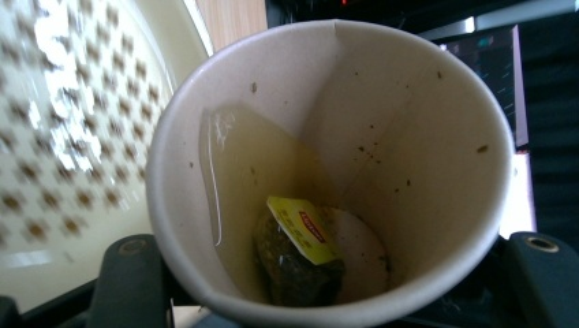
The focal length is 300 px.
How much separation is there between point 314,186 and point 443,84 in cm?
9.3

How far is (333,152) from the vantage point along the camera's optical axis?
14.9 centimetres

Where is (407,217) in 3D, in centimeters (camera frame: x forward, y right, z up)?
(11.6, 4.6, -2.1)

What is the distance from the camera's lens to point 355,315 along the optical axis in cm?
4.7

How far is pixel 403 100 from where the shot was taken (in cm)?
10.0

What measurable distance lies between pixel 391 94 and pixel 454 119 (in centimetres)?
2.6

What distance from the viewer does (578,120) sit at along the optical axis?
1.264 metres

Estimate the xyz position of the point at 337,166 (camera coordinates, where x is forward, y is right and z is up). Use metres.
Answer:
(0.156, 0.026, -0.001)

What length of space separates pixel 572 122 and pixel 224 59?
5.657ft

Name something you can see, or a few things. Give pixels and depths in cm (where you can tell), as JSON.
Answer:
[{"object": "used teabag", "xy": [301, 263]}, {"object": "paper cup", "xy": [328, 170], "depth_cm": 16.1}]

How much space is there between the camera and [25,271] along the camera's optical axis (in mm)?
183

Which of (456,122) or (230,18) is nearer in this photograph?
(456,122)

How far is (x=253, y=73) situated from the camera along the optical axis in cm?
9.8

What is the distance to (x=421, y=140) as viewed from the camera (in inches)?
3.81

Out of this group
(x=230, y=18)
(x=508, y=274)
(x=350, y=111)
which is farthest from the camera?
(x=230, y=18)

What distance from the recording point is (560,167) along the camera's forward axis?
4.350 ft

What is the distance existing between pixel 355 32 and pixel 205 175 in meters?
0.066

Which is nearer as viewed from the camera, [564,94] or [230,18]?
[230,18]
